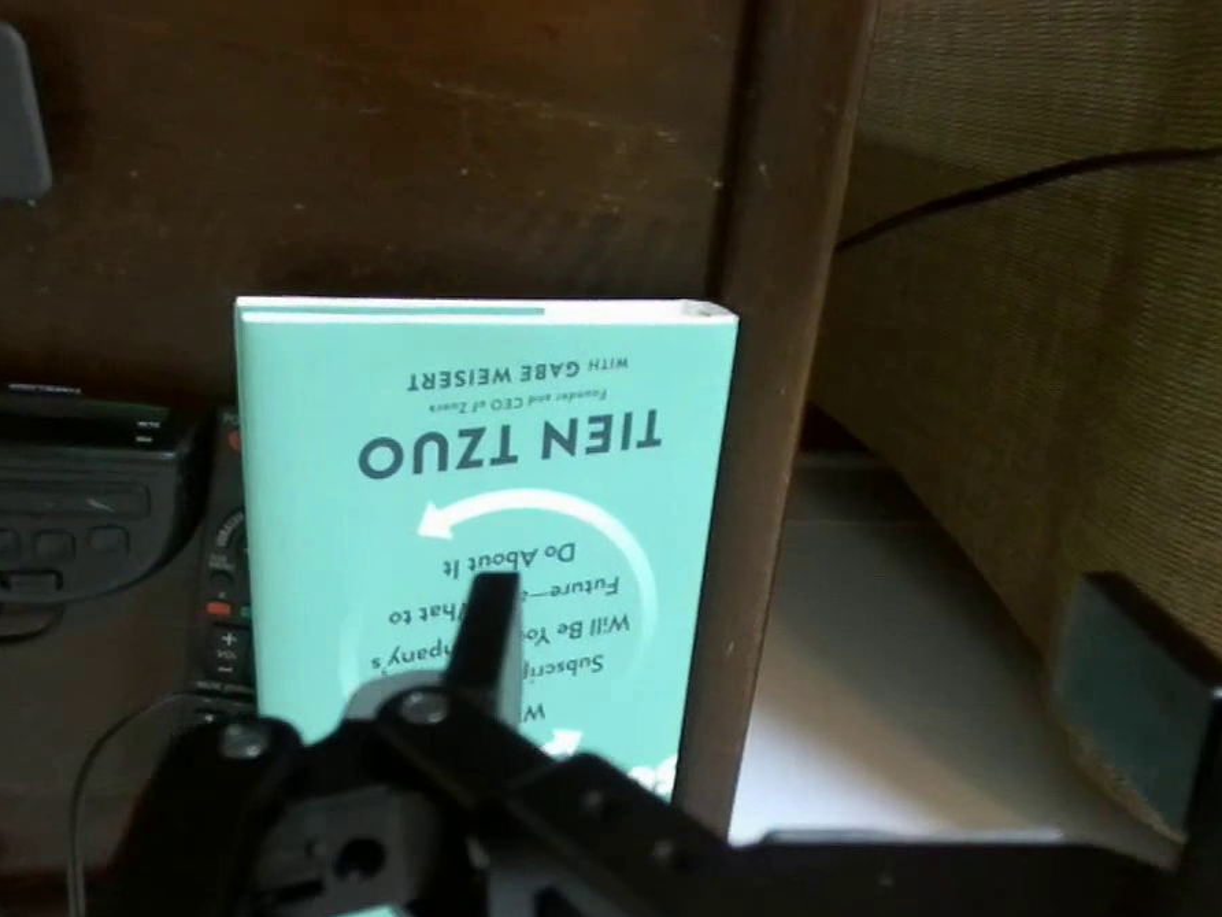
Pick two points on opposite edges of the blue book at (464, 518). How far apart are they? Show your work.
True size ~ 16.0 cm
Edge pixels: (246, 488), (704, 551)
Size in pixels = sqrt((704 - 246)**2 + (551 - 488)**2) = 462 px
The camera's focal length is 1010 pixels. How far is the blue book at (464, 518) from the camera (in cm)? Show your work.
Distance = focal length * true size / size in pixels = 1010 * 16.0 / 462 = 35.0 cm
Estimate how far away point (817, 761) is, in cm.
61.3
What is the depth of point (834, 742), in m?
0.631
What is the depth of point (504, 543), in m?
0.337
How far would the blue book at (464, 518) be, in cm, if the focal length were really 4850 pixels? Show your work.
Distance = focal length * true size / size in pixels = 4850 * 16.0 / 462 = 168.0 cm
